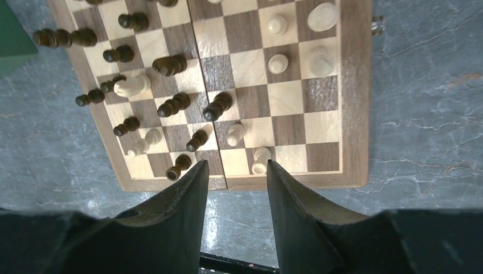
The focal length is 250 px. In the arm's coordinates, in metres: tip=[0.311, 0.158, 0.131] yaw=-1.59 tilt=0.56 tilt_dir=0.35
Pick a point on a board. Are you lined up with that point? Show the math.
Board: at (301, 111)
Going straight down, the gripper lands at: (259, 120)
Offset right in the image ≈ 0.039 m
Offset up in the image ≈ 0.011 m
Image right, in the arm's axes = (cos(yaw), sin(yaw)) = (cos(-1.59), sin(-1.59)) = (-0.019, -1.000)
Image up, in the arm's axes = (-sin(yaw), cos(yaw)) = (1.000, -0.019)
Move = offset right · image right + offset up · image up = 0.039 · (-0.019, -1.000) + 0.011 · (1.000, -0.019) = (0.010, -0.039) m
Goal = tip + move = (0.311, 0.158) + (0.010, -0.039) = (0.321, 0.119) m
Length of the move = √(0.010² + (-0.039)²) = 0.040 m
Lined up (within 0.02 m)? 0.040 ≥ 0.02, so no
